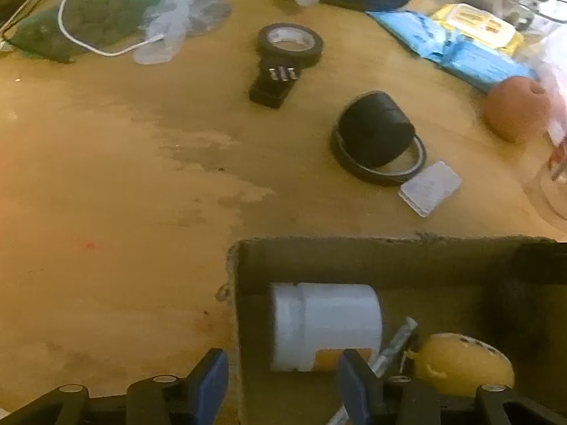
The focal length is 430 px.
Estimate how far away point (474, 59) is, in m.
0.442
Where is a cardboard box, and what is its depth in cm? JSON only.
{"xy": [435, 281], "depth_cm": 29.9}
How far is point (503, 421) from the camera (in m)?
0.075
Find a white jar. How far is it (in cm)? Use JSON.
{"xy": [317, 320], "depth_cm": 23.2}
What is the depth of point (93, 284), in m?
0.282
